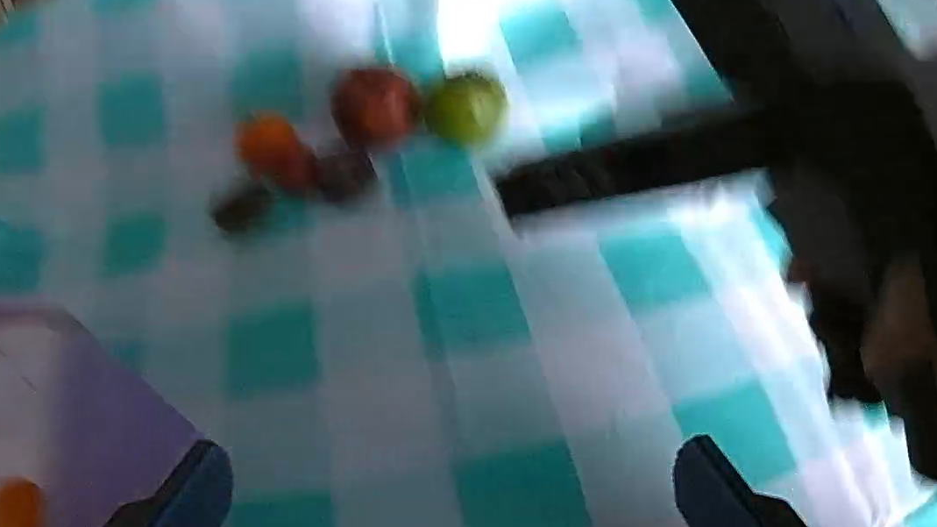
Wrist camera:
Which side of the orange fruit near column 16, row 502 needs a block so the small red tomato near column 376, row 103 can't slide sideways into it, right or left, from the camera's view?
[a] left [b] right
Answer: b
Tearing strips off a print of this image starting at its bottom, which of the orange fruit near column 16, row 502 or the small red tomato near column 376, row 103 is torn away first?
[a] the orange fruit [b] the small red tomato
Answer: a
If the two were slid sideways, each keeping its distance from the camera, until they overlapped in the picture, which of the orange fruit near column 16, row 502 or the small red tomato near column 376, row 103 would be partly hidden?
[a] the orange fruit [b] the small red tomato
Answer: b
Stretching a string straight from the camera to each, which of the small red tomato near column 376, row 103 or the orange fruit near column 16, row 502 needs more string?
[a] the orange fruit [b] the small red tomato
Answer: b
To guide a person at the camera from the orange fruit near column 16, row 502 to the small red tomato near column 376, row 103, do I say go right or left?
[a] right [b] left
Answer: a
